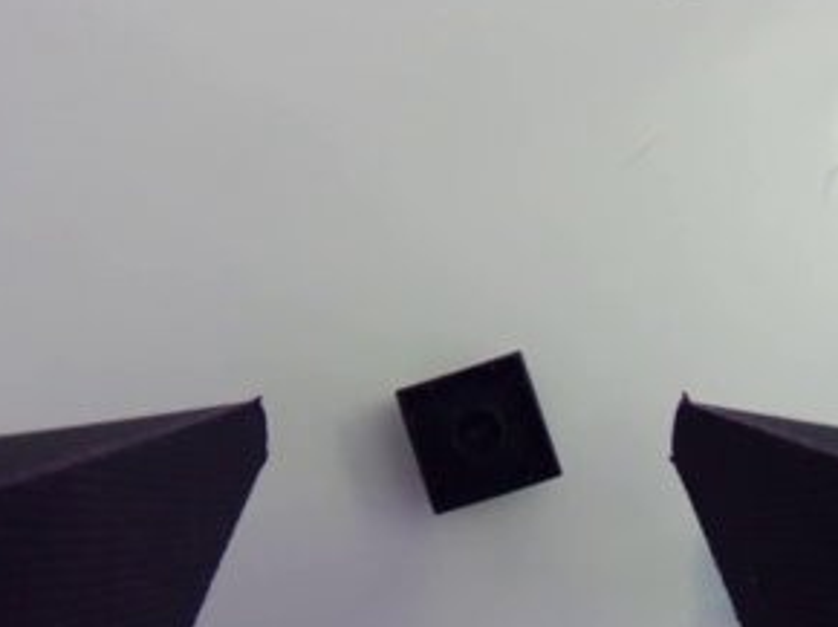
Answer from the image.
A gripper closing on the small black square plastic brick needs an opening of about 3.1 centimetres.
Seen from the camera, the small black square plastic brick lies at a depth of 15.0 centimetres.
